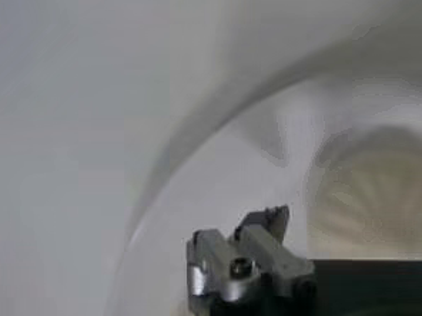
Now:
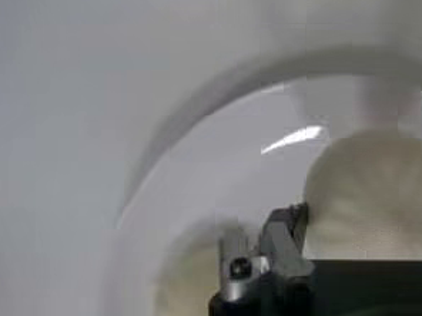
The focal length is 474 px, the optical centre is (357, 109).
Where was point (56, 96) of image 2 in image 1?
[53, 93]
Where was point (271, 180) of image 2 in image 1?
[313, 194]
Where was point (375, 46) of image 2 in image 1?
out of view
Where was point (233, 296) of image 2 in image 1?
on the gripper
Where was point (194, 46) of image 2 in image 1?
[218, 30]
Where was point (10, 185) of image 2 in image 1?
[0, 202]
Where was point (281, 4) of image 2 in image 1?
out of view
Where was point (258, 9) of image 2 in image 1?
out of view
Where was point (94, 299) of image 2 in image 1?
out of view
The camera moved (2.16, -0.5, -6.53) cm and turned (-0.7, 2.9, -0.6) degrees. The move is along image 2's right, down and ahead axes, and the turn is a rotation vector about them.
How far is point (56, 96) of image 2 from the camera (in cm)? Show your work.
In image 1: (53, 93)
Lens distortion: small
With the camera's turn undone = (53, 93) rotated by (0.7, -2.9, 0.6) degrees = (18, 83)
Disparity in x = 18 - 56 = -38 px
Pixels from centre = 18 - 357 = -339 px
Depth = (focal length * move right - pixels from centre * move ahead) / disparity = (474 * 2.16 - (-339) * (-6.53)) / (-38) = (1023.84 - 2213.67) / (-38) = -1189.83 / (-38) = 31.3 cm
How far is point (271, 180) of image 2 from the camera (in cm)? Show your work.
In image 1: (313, 194)
Lens distortion: small
With the camera's turn undone = (313, 194) rotated by (0.7, -2.9, 0.6) degrees = (288, 188)
Disparity in x = 288 - 271 = 17 px
Pixels from centre = 288 - 357 = -69 px
Depth = (focal length * move right - pixels from centre * move ahead) / disparity = (474 * 2.16 - (-69) * (-6.53)) / 17 = (1023.84 - 450.57) / 17 = 573.27 / 17 = 33.7 cm
